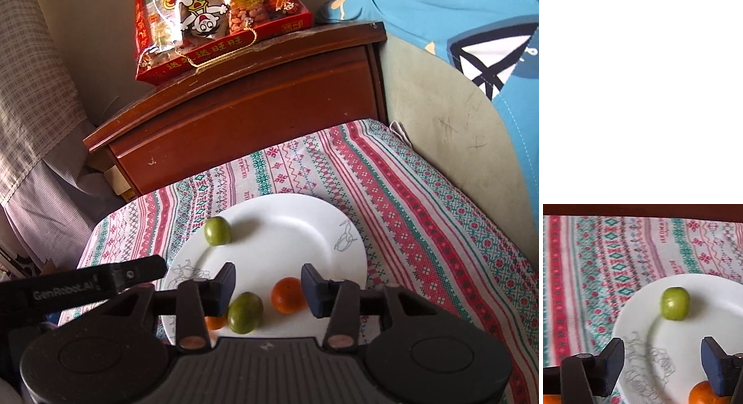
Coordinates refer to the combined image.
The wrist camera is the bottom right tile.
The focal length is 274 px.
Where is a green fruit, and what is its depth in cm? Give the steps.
Position in the image: (675, 303)
Opposite edges: (675, 287), (675, 321)
Size in the image = 321 − 287 = 34 px
Physical size ≈ 3.2 cm
Distance from the camera = focal length × physical size ÷ size in the image = 274 × 3.2 ÷ 34 = 25.8 cm
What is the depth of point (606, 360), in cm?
10.9
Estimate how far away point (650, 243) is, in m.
0.345
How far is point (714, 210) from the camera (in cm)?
39.0
